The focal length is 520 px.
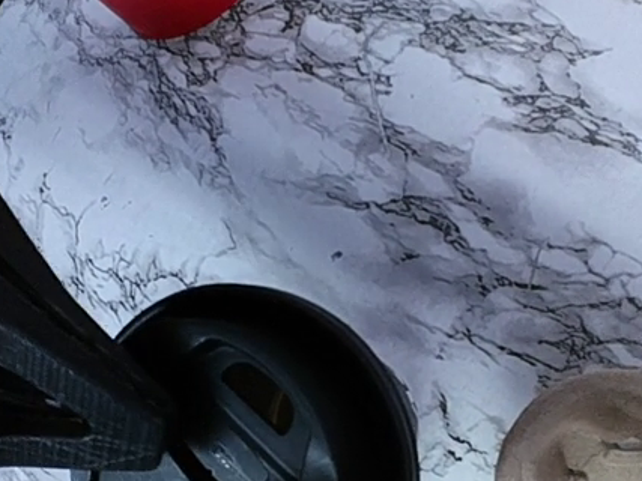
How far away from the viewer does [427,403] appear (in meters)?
0.201

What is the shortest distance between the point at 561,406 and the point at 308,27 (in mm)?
219

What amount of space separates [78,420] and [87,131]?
0.251 metres

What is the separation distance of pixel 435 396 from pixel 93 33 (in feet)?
1.051

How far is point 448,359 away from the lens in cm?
20.3

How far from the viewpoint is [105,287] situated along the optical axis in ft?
0.874

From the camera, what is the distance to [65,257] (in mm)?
282

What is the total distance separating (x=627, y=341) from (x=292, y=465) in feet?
0.511

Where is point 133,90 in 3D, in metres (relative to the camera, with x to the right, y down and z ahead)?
(-0.114, -0.093, 0.296)

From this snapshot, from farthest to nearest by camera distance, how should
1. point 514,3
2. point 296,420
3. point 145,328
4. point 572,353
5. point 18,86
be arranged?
1. point 18,86
2. point 514,3
3. point 572,353
4. point 145,328
5. point 296,420

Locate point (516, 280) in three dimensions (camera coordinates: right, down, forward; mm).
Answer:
(80, 16, 202)

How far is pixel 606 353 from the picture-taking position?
0.182 meters

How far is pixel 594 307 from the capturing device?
0.188m

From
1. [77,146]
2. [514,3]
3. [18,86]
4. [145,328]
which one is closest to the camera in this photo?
[145,328]

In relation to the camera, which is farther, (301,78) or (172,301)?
(301,78)

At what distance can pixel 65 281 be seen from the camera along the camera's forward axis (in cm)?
27.8

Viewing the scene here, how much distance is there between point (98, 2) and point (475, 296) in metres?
0.329

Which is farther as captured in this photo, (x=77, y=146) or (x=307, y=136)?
(x=77, y=146)

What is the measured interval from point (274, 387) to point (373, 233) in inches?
5.32

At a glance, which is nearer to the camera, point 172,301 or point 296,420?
point 296,420

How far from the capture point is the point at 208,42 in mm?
284

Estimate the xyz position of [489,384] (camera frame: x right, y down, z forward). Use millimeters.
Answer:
(68, 57, 195)

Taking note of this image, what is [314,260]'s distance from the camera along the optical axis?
0.231 m
